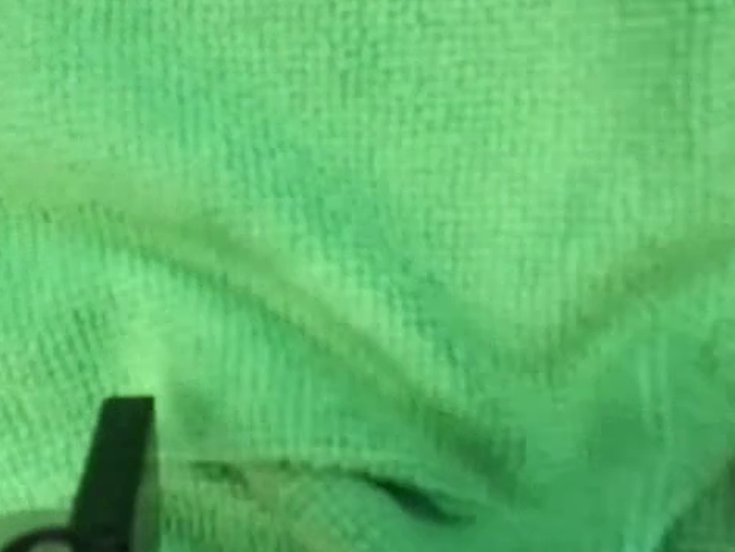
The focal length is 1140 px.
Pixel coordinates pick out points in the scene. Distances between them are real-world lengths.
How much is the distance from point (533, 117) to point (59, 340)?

Around 7.3 cm, point to point.

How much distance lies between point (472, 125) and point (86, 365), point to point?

About 6.4 cm apart.

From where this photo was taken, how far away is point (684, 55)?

Point (684, 55) sits about 15.2 cm away.

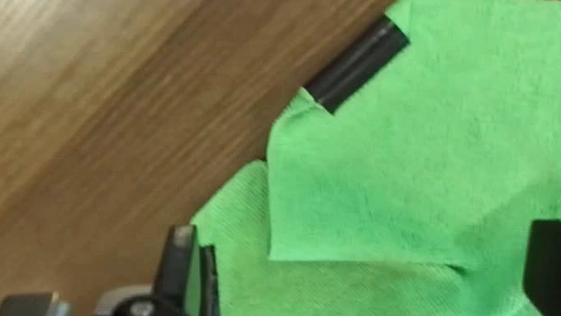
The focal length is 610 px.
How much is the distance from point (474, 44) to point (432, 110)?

Around 3.6 cm, point to point.

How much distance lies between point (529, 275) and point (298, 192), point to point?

About 15.3 cm apart.

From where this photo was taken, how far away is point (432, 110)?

Point (432, 110) sits about 29.9 cm away.

